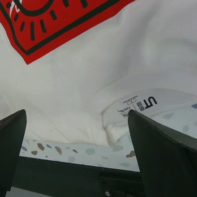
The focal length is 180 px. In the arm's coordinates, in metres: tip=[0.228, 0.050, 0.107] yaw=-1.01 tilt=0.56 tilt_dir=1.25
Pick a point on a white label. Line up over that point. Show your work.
White label: pixel (137, 105)
Spot straight below the gripper: (105, 75)
Gap right in the image ~ 0.046 m
Gap up in the image ~ -0.036 m
Image right, in the arm's axes = (cos(yaw), sin(yaw)) = (cos(-1.01), sin(-1.01)) = (0.532, -0.847)
Image up, in the arm's axes = (-sin(yaw), cos(yaw)) = (0.847, 0.532)
Move = gap right * image right + gap up * image up = 0.046 * (0.532, -0.847) + (-0.036) * (0.847, 0.532) = (-0.006, -0.058) m
Goal = tip + move = (0.228, 0.050) + (-0.006, -0.058) = (0.222, -0.008) m
Distance to move = sqrt((-0.006)**2 + (-0.058)**2) = 0.058 m
Lined up to begin with (within 0.02 m)? 0.058 >= 0.02, so no
